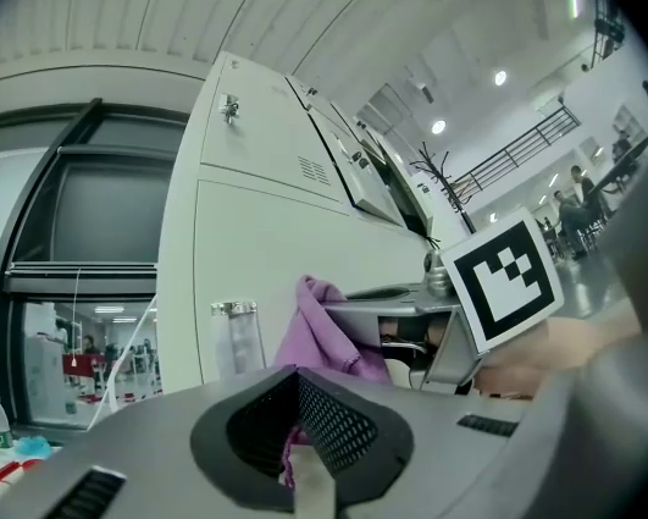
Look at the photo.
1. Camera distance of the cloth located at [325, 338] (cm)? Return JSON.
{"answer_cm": 15.2}
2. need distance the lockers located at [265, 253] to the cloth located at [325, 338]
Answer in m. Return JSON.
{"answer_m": 0.109}
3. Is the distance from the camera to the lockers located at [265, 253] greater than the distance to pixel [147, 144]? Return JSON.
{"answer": false}
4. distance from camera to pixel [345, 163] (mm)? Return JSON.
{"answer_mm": 420}
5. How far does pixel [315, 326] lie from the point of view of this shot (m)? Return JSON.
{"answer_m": 0.159}
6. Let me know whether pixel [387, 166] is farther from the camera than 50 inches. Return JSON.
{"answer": false}
